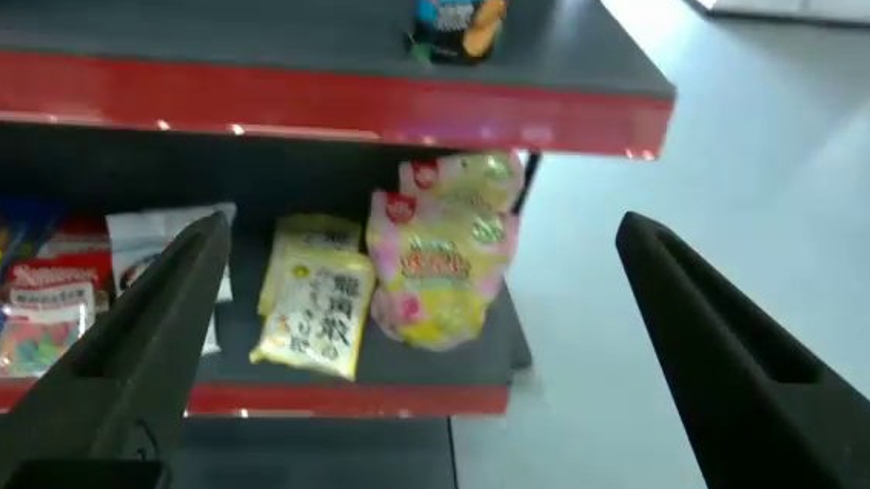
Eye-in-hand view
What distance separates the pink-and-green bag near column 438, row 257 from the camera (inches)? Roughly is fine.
23
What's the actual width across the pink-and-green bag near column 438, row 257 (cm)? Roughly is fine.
16
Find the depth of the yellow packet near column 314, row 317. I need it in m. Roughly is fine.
0.66
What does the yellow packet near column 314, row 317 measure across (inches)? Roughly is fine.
5
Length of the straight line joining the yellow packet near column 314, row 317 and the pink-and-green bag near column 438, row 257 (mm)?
184
